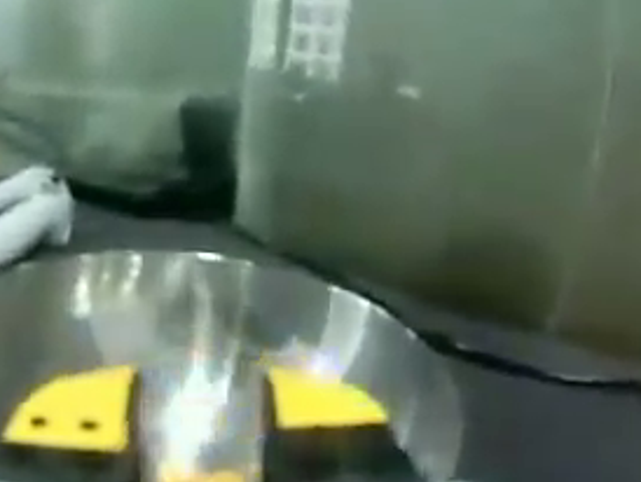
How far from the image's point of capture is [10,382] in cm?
17.1

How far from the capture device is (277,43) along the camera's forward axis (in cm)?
53.0

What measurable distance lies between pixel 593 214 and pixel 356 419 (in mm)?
367

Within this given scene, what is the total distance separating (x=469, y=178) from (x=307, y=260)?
20.1 centimetres

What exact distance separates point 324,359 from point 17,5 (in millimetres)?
1091

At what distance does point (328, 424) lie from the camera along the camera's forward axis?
93mm

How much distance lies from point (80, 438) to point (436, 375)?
150 millimetres

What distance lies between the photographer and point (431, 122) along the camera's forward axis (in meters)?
0.451

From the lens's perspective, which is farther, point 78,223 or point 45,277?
point 78,223

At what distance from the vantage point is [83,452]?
0.071m

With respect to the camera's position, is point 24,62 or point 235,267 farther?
point 24,62

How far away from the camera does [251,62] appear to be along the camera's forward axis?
0.557m

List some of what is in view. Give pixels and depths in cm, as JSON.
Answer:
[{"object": "stainless steel bowl", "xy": [368, 363], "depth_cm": 22.6}]

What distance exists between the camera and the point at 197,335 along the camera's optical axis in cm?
23.4

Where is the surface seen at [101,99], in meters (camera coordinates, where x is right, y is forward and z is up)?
(-0.363, 0.737, 0.233)

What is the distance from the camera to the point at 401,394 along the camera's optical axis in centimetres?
20.5

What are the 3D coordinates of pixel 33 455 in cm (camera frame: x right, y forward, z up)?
(-4.4, 6.7, -3.9)

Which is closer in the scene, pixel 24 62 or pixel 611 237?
pixel 611 237
